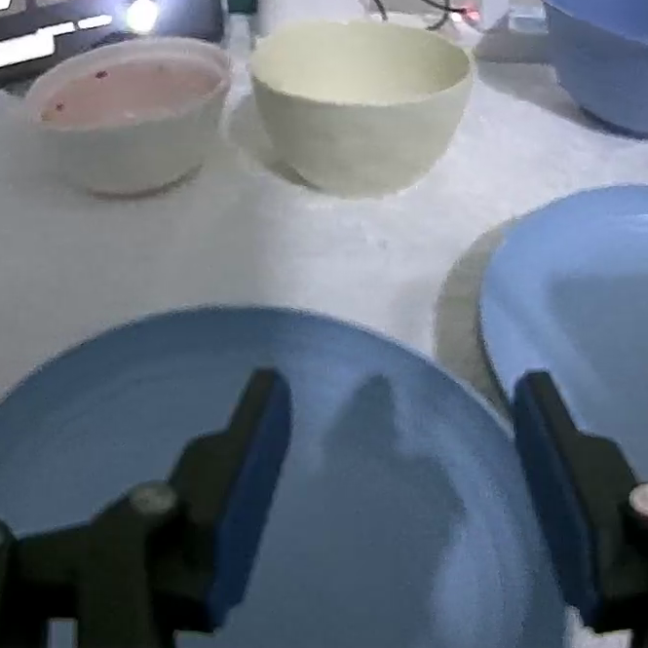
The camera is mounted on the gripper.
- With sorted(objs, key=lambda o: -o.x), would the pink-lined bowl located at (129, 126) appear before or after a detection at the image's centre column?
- After
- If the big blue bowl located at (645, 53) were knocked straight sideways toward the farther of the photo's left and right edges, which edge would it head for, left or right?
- Left
